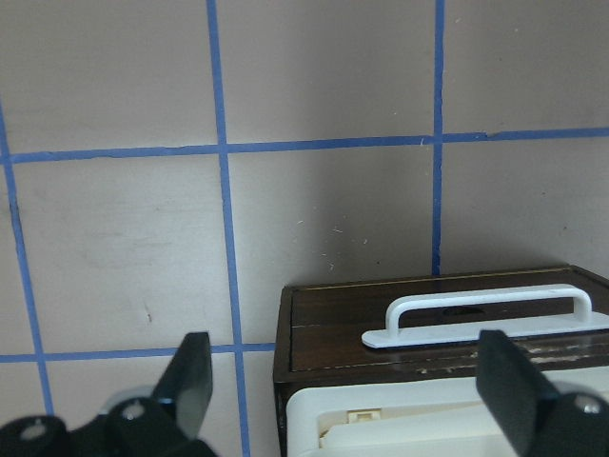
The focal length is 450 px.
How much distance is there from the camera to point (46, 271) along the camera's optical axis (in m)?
0.515

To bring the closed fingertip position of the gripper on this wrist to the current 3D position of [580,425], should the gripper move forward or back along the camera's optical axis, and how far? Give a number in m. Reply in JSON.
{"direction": "back", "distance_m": 0.068}

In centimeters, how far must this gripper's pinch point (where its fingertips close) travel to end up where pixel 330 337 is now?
23.3

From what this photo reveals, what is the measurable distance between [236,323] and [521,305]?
31.2 cm

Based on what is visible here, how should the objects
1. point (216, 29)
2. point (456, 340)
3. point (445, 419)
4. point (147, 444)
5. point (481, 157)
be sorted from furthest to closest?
point (481, 157)
point (216, 29)
point (456, 340)
point (445, 419)
point (147, 444)

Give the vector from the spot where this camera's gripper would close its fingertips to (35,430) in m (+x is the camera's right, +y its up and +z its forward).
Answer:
(-0.069, -0.004, -0.068)

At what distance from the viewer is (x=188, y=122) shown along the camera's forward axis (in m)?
0.487

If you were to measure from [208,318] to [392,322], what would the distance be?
25.7 cm

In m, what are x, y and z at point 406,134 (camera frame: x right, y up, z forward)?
(0.105, 0.103, 0.494)

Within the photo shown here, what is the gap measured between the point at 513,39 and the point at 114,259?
50.6 cm

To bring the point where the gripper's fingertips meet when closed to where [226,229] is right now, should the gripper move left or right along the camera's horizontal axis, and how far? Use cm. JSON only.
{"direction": "left", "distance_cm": 10.9}

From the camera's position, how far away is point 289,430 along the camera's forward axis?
0.291 meters

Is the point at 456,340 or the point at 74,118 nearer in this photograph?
the point at 456,340

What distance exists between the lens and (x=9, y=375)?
538 millimetres

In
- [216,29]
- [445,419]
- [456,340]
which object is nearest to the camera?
[445,419]

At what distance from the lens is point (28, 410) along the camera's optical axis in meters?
0.547

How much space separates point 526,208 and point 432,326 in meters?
0.224

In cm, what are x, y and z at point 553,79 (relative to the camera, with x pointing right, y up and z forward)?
(26.4, 16.2, 48.6)

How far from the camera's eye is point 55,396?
54.5 centimetres

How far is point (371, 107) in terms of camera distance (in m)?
0.488

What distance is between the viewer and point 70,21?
1.526 feet

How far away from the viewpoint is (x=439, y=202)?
1.670ft

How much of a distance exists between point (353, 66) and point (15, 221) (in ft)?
1.367

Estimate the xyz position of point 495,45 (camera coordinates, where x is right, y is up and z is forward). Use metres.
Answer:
(0.197, 0.196, 0.478)

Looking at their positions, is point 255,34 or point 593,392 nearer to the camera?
point 593,392

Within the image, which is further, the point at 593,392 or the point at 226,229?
the point at 226,229

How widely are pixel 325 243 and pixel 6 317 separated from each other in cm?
38.8
